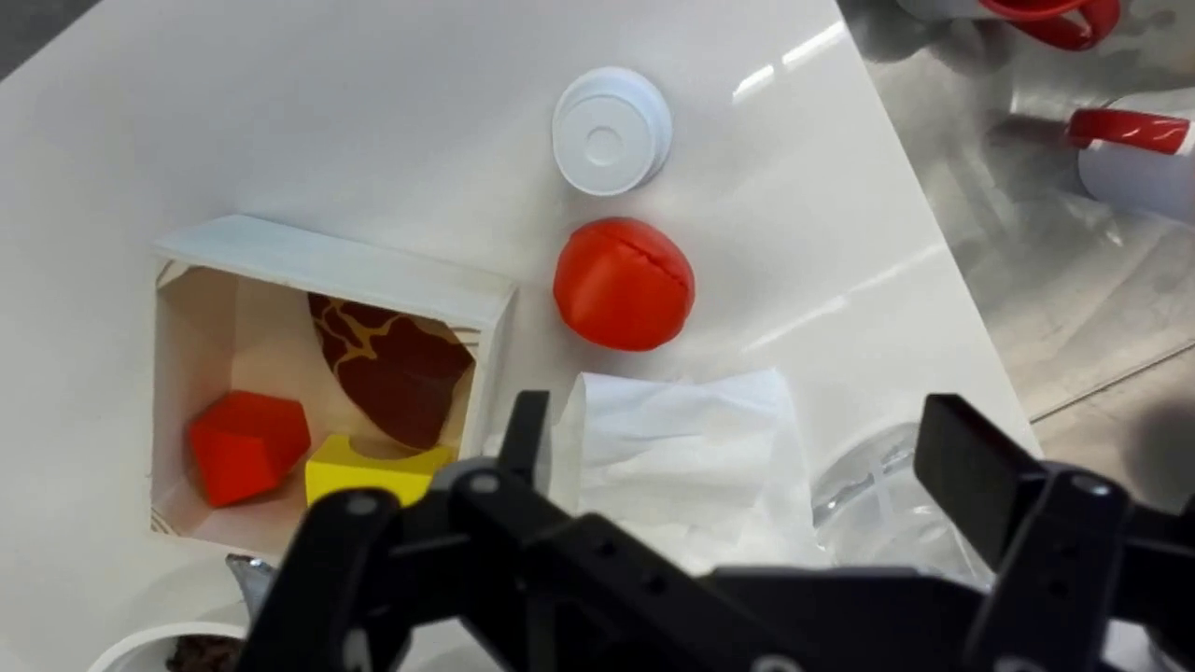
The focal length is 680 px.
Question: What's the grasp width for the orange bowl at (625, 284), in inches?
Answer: 2.3

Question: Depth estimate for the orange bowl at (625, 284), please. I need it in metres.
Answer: 0.266

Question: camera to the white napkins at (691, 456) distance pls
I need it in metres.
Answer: 0.279

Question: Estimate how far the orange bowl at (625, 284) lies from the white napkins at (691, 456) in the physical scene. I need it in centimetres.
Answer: 7.6

